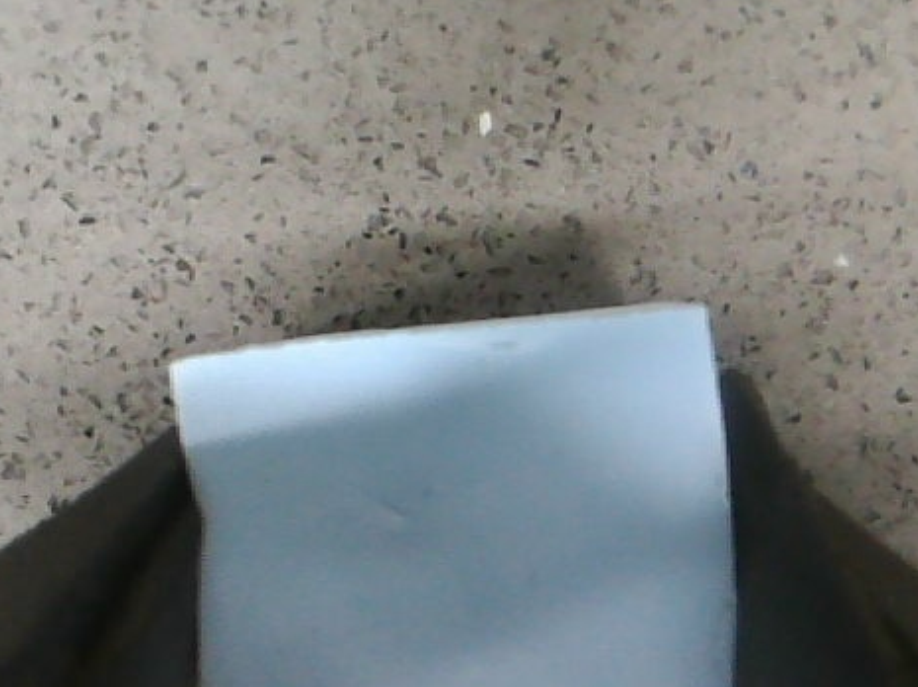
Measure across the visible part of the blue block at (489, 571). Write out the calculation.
Physical size: about 5.6 cm
Edge pixels: (203, 599), (733, 549)
Apparent size = sqrt((733 - 203)^2 + (599 - 549)^2) = 532 px
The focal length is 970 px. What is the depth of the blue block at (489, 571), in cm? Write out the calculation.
Distance from the camera = focal length * physical size / apparent size = 970 * 5.6 / 532 = 10.2 cm
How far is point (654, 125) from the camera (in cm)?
16.3
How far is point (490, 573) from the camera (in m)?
0.10
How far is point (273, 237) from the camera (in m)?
0.16
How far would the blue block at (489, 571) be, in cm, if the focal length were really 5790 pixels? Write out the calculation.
Distance from the camera = focal length * physical size / apparent size = 5790 * 5.6 / 532 = 60.9 cm
